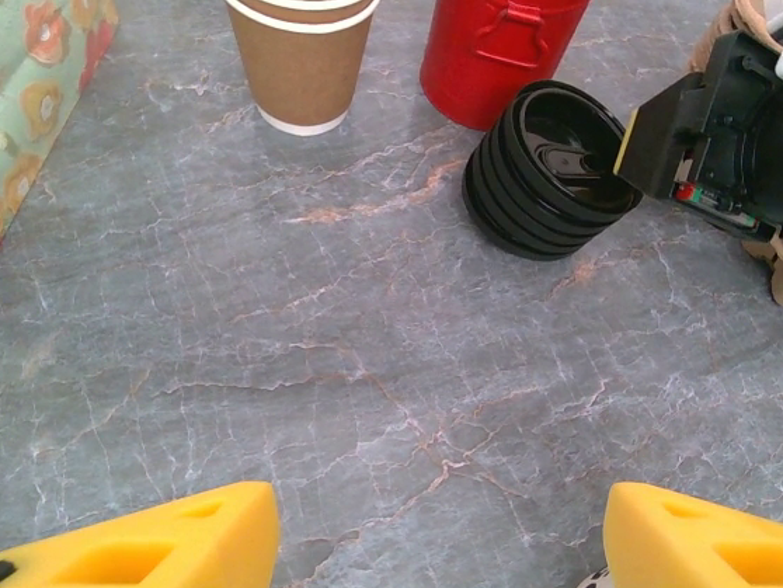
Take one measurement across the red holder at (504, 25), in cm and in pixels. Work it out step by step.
True span ≈ 8.4 cm
Edges: (432, 25), (562, 54)
Apparent span = √((562 - 432)² + (54 - 25)²) = 133 px
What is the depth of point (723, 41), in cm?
21.7
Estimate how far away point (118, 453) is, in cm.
25.8
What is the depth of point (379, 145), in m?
0.36
